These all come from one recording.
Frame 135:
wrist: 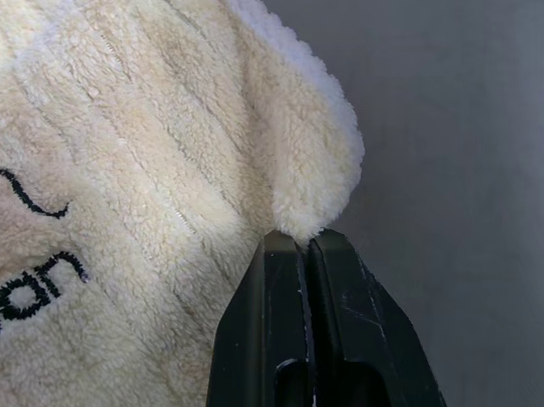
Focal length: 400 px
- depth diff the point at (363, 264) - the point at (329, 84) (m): -0.03
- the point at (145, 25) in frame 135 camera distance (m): 0.11
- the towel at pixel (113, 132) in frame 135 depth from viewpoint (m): 0.10
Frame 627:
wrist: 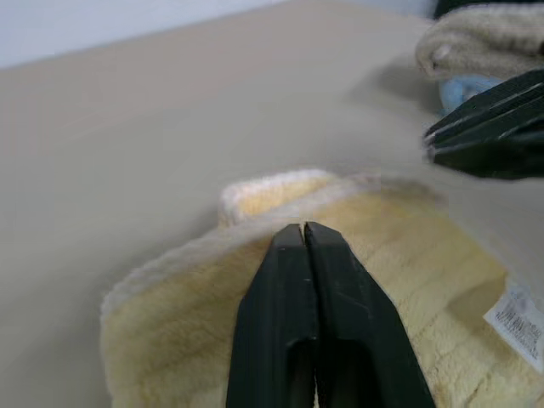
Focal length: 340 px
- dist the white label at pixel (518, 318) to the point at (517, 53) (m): 0.26
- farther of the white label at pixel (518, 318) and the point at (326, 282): white label at pixel (518, 318)
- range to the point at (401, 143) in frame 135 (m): 0.12
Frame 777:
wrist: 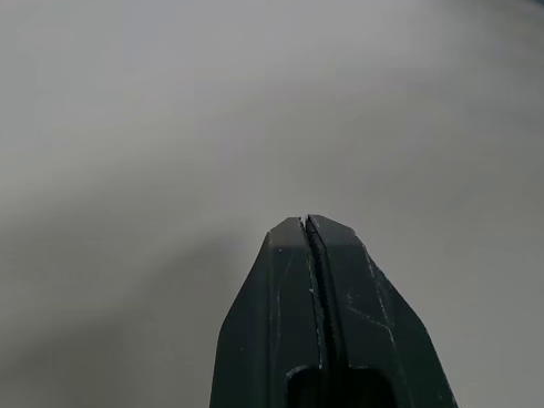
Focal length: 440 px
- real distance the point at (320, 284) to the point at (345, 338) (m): 0.01
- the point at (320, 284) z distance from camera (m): 0.07
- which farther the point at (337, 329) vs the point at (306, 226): point at (306, 226)
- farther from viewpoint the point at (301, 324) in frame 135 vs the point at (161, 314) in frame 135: point at (161, 314) in frame 135
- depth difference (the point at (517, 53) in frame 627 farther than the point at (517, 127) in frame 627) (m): 0.17
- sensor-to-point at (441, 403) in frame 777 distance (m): 0.06
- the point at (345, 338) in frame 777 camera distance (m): 0.06
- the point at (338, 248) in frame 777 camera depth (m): 0.08
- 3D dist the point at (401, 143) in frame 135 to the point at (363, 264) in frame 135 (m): 0.06
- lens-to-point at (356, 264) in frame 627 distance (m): 0.07
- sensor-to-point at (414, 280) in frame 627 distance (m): 0.12
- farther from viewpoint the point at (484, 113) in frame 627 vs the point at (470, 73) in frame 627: point at (470, 73) in frame 627
